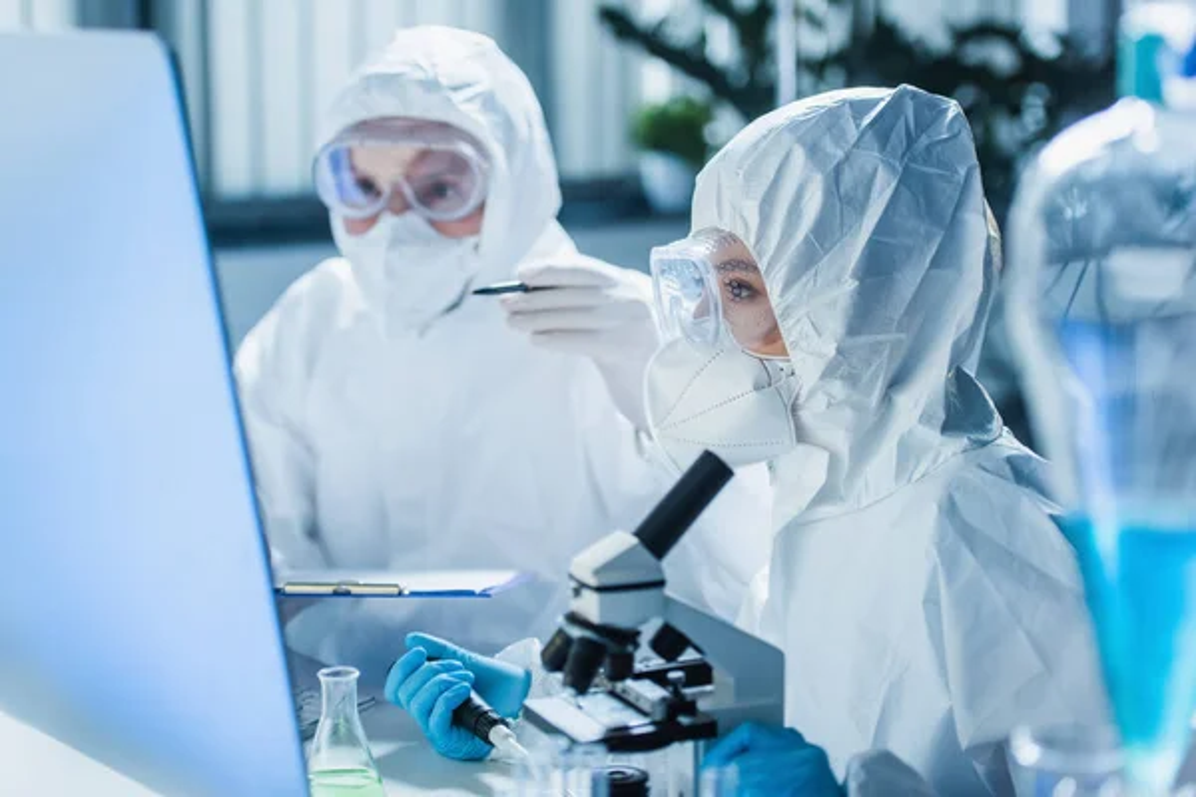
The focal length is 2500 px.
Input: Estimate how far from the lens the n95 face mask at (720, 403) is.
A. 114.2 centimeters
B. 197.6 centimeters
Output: B
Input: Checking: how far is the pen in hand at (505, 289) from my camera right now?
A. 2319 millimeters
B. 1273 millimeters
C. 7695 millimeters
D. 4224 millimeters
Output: A
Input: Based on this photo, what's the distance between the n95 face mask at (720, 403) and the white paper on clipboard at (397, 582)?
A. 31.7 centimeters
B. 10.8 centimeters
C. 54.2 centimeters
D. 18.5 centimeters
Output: A
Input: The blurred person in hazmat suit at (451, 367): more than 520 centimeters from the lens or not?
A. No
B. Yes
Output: A
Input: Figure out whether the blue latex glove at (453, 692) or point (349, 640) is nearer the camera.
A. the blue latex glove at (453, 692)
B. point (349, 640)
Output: A
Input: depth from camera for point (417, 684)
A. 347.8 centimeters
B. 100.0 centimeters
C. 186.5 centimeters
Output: C
